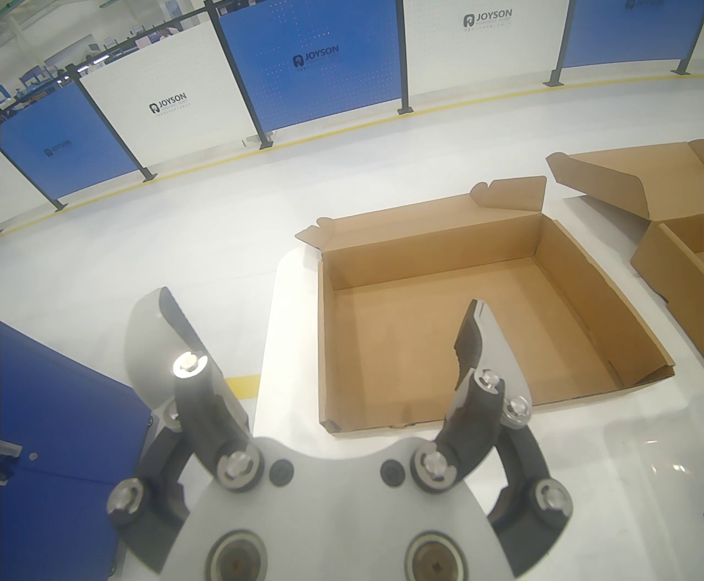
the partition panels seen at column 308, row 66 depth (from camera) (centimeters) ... 235
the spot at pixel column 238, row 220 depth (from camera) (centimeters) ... 205
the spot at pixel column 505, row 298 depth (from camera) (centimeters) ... 35
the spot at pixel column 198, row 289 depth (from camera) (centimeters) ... 165
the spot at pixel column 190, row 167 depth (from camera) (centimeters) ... 299
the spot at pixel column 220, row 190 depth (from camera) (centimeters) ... 244
